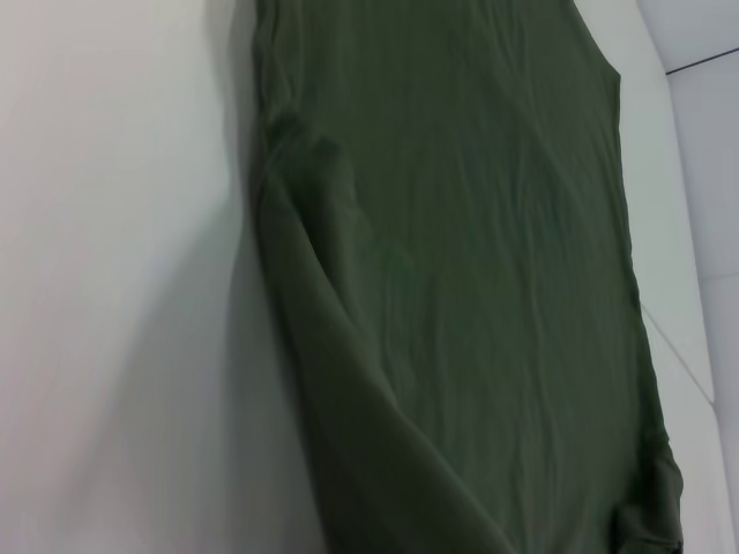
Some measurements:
Question: How far back from the lens is the shirt at 462,289? Roughly is fine.
Answer: 36 centimeters

Question: Check which of pixel 495,23 and pixel 326,347 is farther from the camera.
Answer: Pixel 495,23

Question: Can you tell how much farther the camera is from pixel 439,132 than from pixel 413,313? Roughly is fine.
Answer: 6 centimeters

Question: Roughly how far is the shirt at 462,289 from pixel 495,23 in the actual scene? Roughly is fine.
Answer: 22 centimeters

Question: Report the depth value at pixel 170,272. Roughly is fine.
Answer: 20 centimeters

Question: Please estimate how far pixel 573,436 lies from pixel 439,132. Roughly is fine.
Answer: 21 centimeters

Question: Work out how far pixel 326,347 is from pixel 413,313. Roughly is fine.
Answer: 9 centimeters

